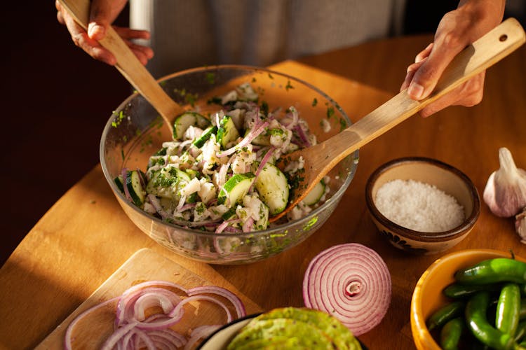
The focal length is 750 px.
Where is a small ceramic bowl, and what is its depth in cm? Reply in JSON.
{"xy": [435, 179], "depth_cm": 73.0}
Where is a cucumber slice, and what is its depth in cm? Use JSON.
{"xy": [273, 188], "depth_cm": 67.2}
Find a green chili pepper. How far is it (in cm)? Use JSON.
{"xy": [468, 290], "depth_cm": 62.1}
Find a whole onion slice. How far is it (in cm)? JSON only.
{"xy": [349, 285], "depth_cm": 64.7}
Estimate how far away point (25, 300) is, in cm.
65.5
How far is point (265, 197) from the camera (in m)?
0.67
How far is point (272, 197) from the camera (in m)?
0.67
